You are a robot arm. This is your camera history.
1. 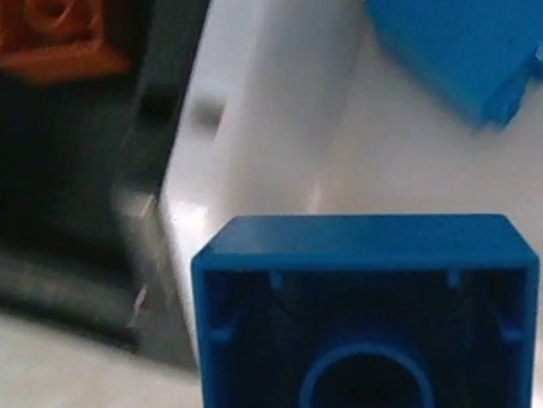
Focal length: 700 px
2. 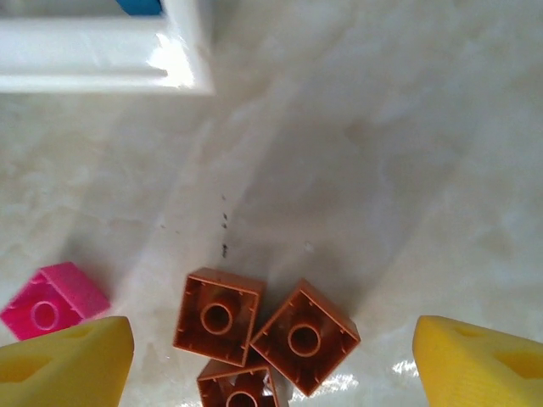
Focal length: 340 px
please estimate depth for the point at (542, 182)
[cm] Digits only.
14.1
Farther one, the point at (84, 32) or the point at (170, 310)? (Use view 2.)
point at (170, 310)
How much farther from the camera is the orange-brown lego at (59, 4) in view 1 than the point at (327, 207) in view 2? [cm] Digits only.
5.7
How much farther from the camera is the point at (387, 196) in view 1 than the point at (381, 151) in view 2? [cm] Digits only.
4.6
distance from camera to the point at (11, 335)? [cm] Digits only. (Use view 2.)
17.4
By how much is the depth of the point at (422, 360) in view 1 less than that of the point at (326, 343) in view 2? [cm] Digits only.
7.0
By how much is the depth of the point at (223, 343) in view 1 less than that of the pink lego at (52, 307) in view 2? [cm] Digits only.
7.9
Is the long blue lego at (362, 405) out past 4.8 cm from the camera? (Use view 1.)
Yes.
